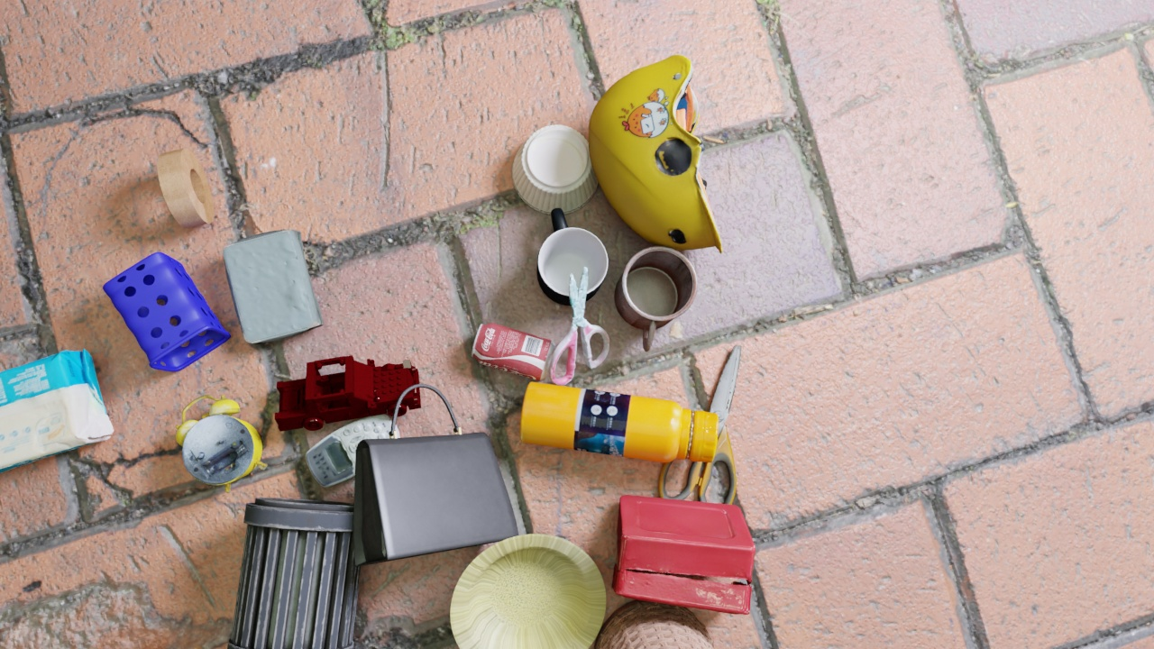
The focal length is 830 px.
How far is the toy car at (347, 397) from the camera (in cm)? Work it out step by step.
Edges: (279, 402), (419, 376)
True size parallel to the image plane: about 17.1 cm
Apparent size = sqrt((419 - 279)^2 + (402 - 376)^2) = 142 px
Depth = focal length * true size / apparent size = 830 * 17.1 / 142 = 100.0 cm
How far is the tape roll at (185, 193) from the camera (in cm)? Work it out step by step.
Edges: (173, 150), (197, 226)
True size parallel to the image plane: about 9.7 cm
Apparent size = sqrt((197 - 173)^2 + (226 - 150)^2) = 80 px
Depth = focal length * true size / apparent size = 830 * 9.7 / 80 = 100.6 cm
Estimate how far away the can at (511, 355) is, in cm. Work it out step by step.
Edges: (473, 340), (546, 362)
True size parallel to the image plane: about 9.5 cm
Apparent size = sqrt((546 - 473)^2 + (362 - 340)^2) = 76 px
Depth = focal length * true size / apparent size = 830 * 9.5 / 76 = 103.8 cm
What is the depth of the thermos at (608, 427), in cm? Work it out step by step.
Edges: (521, 411), (718, 438)
True size parallel to the image plane: about 24.2 cm
Apparent size = sqrt((718 - 521)^2 + (438 - 411)^2) = 199 px
Depth = focal length * true size / apparent size = 830 * 24.2 / 199 = 100.9 cm
